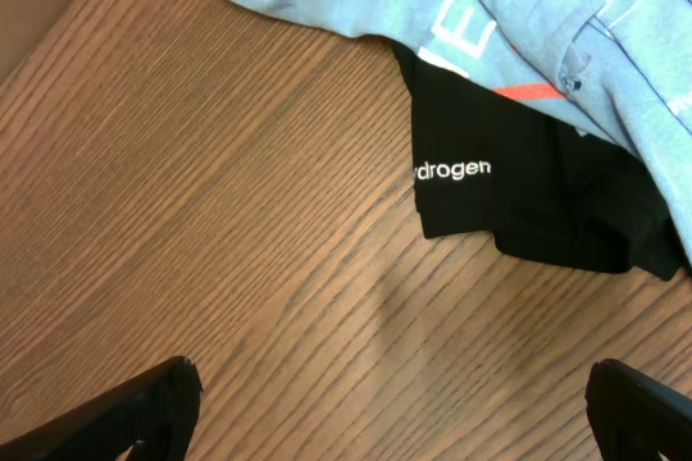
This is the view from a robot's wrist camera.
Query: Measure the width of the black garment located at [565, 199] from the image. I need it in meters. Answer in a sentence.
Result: The width of the black garment located at [565, 199] is 0.069 m.
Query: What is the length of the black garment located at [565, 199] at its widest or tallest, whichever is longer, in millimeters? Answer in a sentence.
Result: Based on the photo, the length of the black garment located at [565, 199] is estimated at 147 mm.
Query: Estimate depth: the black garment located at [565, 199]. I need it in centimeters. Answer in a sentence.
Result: The estimated depth of the black garment located at [565, 199] from the camera is 21.0 cm.
